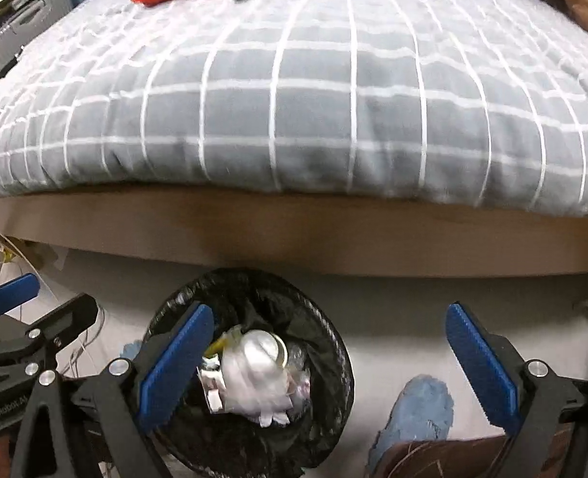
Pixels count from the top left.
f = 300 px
Checking: how far is the point at x=146, y=172 from my camera right now?
A. 34.8 cm B. 59.3 cm C. 20.4 cm
C. 20.4 cm
Which has the lower depth value, the point at x=368, y=299 or the point at x=150, y=363?
A. the point at x=150, y=363 B. the point at x=368, y=299
A. the point at x=150, y=363
Kindly provide the distance between the point at x=150, y=363 and the point at x=296, y=308.
A. 30.9 cm B. 16.9 cm C. 56.8 cm
A. 30.9 cm
Depth of the point at x=395, y=420 minus depth of the point at x=296, y=308?
A. 19.9 cm B. 9.8 cm C. 14.0 cm D. 6.9 cm
D. 6.9 cm
How far apart are the point at x=146, y=172 and the point at x=136, y=226 in real space, point to point?
A. 102.1 cm B. 53.6 cm C. 28.1 cm D. 14.8 cm
D. 14.8 cm
If you stretched a string from the point at x=495, y=267 straight to the point at x=395, y=420, how long would it be?
A. 33.3 cm B. 18.4 cm
A. 33.3 cm
